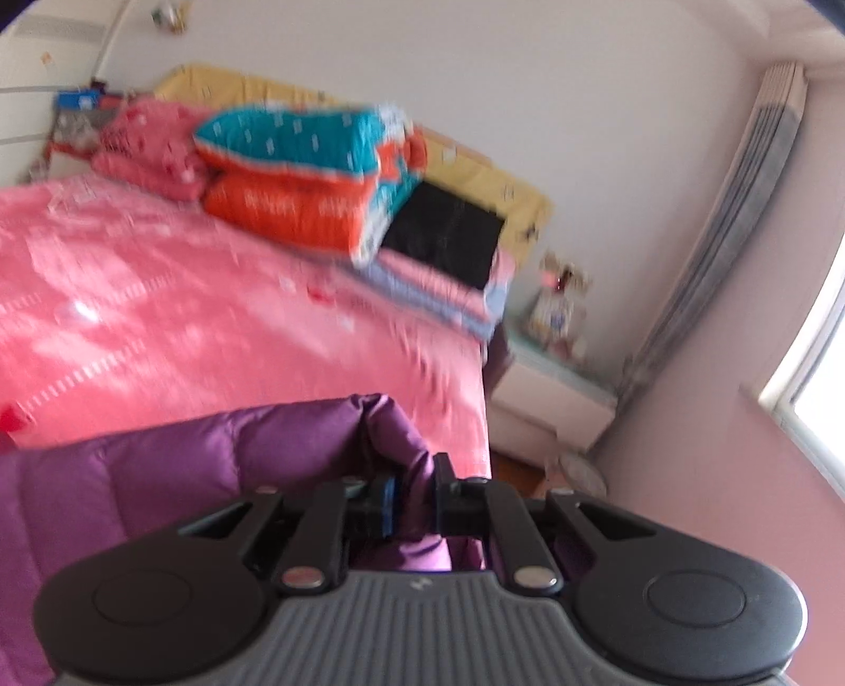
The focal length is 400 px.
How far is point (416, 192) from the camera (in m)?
1.166
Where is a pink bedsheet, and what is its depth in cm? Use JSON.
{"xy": [142, 311], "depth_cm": 53.6}
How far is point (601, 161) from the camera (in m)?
1.312
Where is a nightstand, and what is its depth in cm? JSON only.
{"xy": [544, 408], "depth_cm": 133.6}
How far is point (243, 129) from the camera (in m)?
0.867
